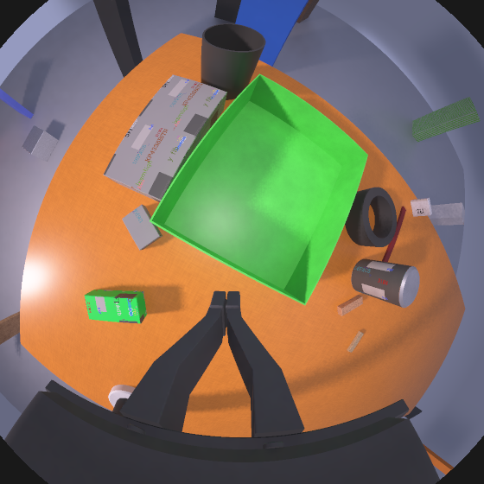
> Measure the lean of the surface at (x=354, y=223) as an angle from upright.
0°
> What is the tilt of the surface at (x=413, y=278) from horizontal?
0°
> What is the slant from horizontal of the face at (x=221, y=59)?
90°
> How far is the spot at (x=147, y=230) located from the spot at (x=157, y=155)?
9.8 cm
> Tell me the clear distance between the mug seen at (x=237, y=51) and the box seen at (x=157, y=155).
1.6 cm
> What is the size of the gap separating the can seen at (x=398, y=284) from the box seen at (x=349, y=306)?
0.7 cm
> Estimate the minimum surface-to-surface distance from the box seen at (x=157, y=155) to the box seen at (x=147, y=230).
1.3 cm
